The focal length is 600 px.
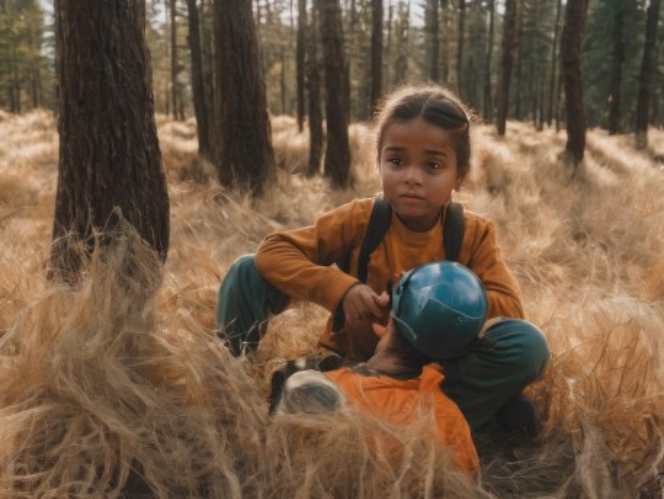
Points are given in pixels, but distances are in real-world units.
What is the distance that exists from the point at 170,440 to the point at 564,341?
1.62 metres

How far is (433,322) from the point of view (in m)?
1.70

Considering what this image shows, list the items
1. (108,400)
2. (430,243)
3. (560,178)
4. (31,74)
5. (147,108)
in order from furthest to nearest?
(31,74)
(560,178)
(147,108)
(430,243)
(108,400)

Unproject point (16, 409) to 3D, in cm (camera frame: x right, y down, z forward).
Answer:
(-91, 46, 176)

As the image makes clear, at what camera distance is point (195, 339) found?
2.15m

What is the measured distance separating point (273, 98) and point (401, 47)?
44.7 ft

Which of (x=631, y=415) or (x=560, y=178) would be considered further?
(x=560, y=178)

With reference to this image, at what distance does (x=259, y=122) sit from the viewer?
673 centimetres

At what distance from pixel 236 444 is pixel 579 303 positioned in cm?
179

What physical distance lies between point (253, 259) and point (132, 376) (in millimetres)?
596

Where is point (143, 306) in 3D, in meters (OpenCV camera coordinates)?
(-0.72, 0.22, 2.30)

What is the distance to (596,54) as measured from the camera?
33.4 m

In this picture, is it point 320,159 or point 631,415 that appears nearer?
point 631,415

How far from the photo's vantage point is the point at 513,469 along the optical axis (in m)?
1.86

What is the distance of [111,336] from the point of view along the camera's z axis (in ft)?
6.69

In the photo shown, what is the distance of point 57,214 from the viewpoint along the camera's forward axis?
2.95 metres

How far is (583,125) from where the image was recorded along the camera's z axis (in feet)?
32.2

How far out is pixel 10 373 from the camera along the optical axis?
185 centimetres

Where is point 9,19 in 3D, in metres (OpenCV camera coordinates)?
(-16.87, -12.03, 31.84)

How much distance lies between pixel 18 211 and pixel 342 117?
414 centimetres

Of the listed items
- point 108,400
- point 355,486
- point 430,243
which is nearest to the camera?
point 355,486

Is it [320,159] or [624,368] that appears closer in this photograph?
[624,368]

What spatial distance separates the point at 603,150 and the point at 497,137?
392 centimetres
